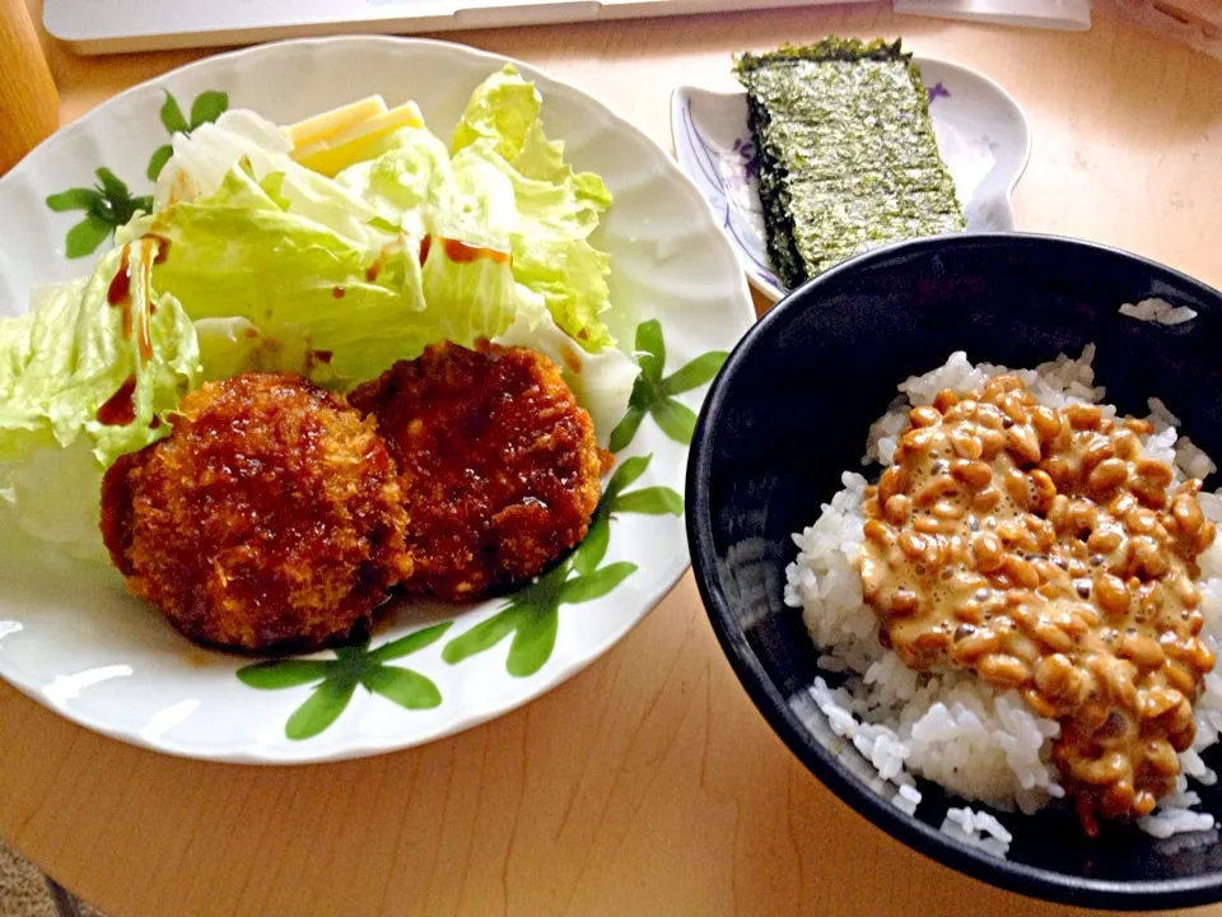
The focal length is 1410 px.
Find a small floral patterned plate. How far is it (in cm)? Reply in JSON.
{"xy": [956, 126], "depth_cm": 54.6}
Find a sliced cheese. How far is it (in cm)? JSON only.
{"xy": [355, 140], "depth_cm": 45.5}
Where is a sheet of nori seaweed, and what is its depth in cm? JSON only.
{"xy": [844, 152], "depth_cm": 52.2}
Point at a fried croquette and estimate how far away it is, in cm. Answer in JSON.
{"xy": [260, 516], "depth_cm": 38.6}
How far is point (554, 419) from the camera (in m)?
0.409
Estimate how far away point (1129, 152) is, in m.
0.552
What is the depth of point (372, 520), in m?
0.391
